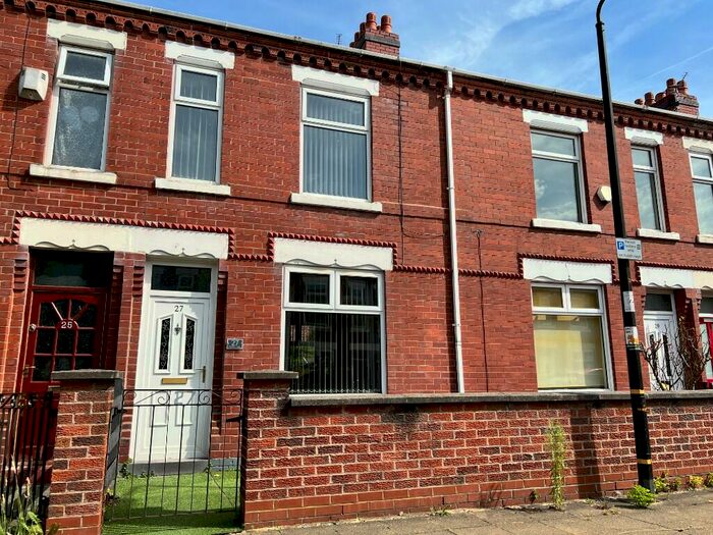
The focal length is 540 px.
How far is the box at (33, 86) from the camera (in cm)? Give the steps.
Opposite edges: (33, 68), (33, 101)
Physical size ≈ 40.0 cm
Apparent size = 101 - 68 = 33 px
Distance = focal length * physical size / apparent size = 540 * 40.0 / 33 = 654.5 cm
